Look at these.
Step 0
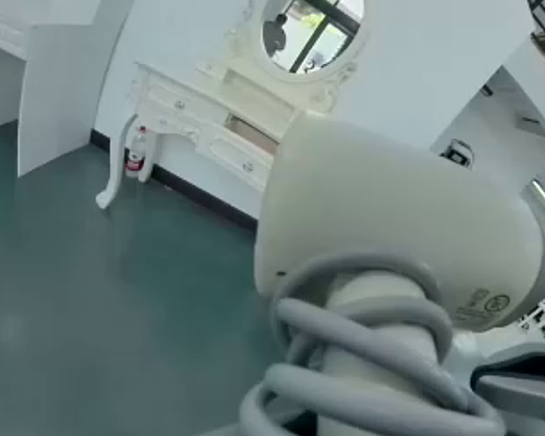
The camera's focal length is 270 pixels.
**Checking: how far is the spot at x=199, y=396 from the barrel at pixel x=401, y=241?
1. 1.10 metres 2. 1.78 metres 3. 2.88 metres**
1.

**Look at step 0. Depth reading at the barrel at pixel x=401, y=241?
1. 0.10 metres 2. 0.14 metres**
1.

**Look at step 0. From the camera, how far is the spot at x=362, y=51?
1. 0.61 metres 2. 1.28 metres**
2.

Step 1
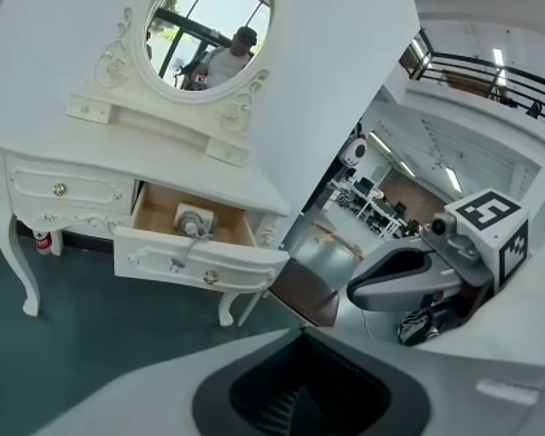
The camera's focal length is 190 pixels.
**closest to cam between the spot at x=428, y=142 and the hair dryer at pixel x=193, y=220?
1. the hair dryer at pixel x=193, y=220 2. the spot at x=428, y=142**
1.

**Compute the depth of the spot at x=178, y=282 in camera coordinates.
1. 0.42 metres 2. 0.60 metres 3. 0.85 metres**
1.

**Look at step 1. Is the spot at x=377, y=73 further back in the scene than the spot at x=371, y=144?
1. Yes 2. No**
2.

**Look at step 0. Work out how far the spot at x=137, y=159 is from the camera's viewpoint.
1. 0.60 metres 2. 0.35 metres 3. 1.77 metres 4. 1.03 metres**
3.

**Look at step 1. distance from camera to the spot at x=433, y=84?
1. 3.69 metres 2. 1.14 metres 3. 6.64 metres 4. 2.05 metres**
4.

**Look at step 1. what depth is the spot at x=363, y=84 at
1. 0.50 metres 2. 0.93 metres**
2.

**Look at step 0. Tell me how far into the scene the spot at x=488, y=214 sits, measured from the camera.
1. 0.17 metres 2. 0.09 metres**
2.

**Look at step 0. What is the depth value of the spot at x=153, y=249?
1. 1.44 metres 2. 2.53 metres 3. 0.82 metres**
1.

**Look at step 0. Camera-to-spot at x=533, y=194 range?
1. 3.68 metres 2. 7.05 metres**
1.

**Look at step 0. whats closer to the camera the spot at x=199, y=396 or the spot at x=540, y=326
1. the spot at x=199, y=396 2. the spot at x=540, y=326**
1.

